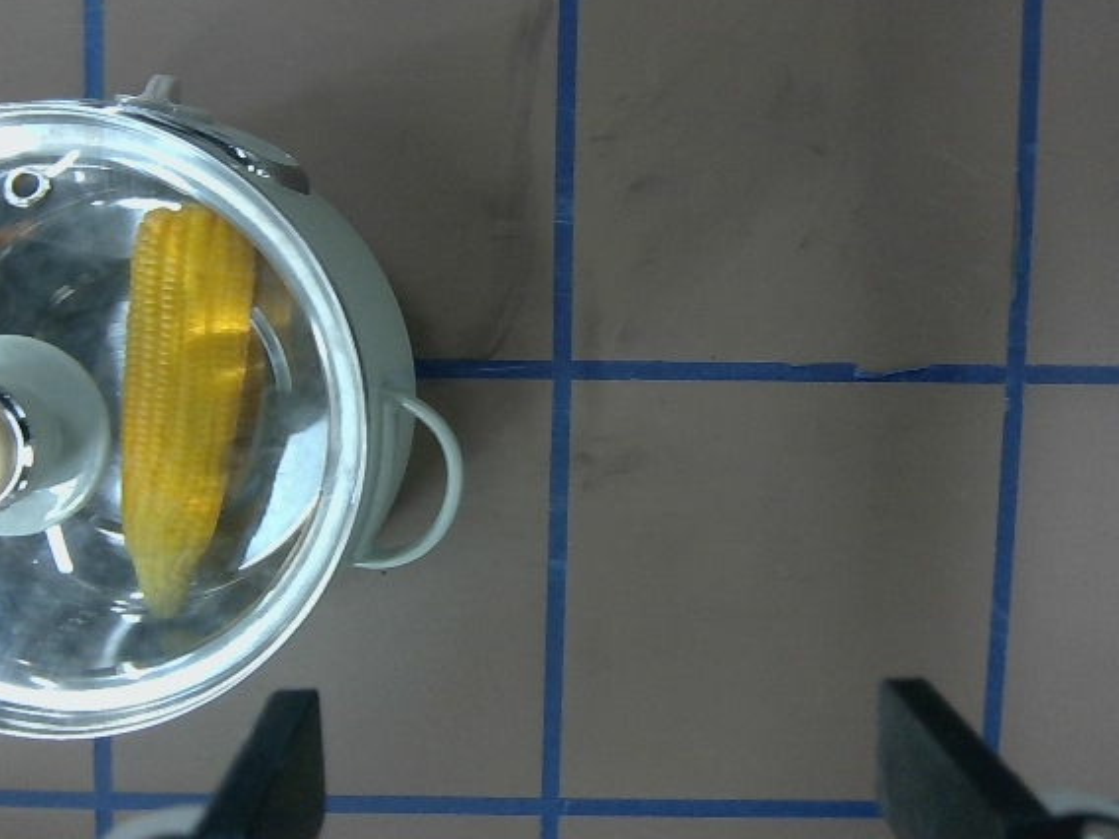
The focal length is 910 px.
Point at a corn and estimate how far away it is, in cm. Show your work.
Pixel: (194, 266)
Edge pixels: (166, 616), (198, 205)
Span in the image = sqrt((198 - 166)**2 + (616 - 205)**2) = 412 px
Actual span ~ 16.8 cm
Distance from the camera = focal length * actual span / span in the image = 910 * 16.8 / 412 = 37.1 cm
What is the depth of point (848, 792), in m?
0.490
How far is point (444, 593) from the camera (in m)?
0.483
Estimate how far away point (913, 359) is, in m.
0.472
